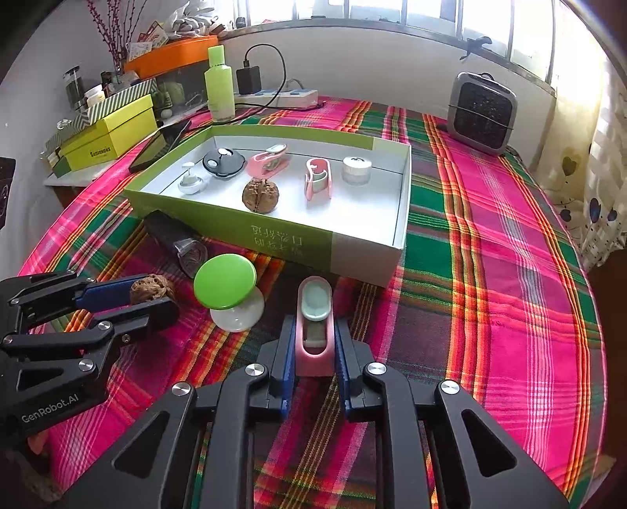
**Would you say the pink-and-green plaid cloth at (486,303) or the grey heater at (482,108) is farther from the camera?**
grey heater

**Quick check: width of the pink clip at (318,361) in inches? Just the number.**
0.7

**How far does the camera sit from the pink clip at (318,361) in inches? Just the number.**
4.0

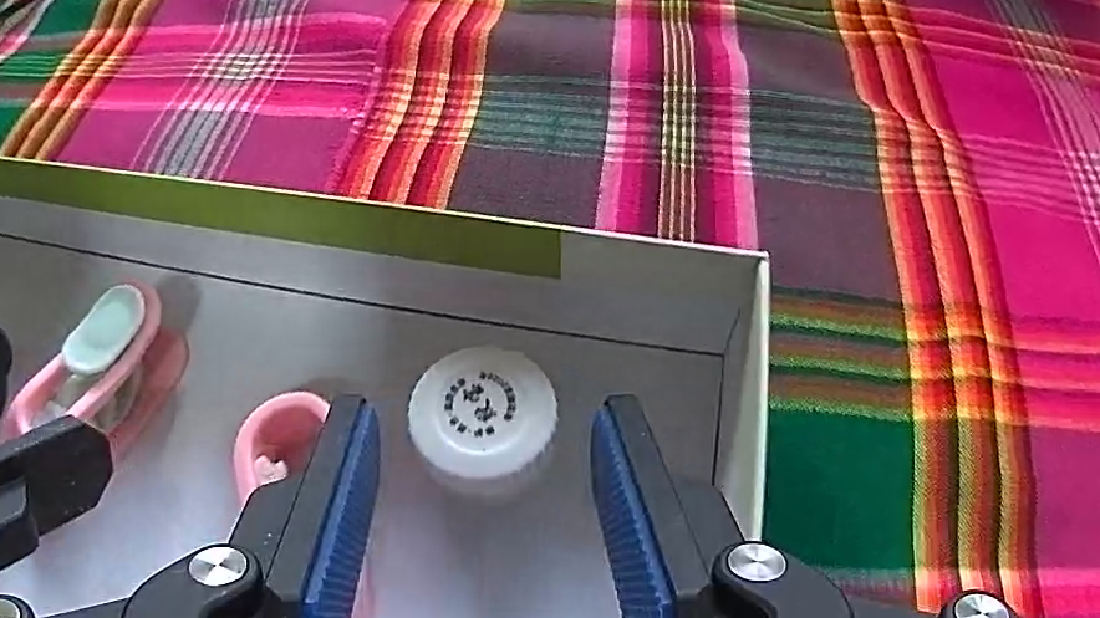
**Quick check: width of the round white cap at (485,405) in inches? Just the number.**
1.0

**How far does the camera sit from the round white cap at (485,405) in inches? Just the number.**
5.2

